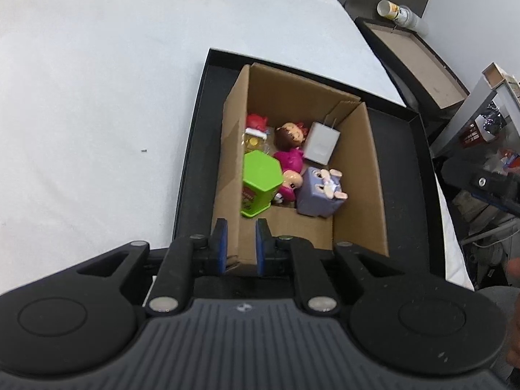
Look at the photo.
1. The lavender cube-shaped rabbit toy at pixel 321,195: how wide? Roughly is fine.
~51 mm.
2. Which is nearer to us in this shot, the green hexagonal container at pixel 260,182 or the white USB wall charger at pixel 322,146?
The green hexagonal container.
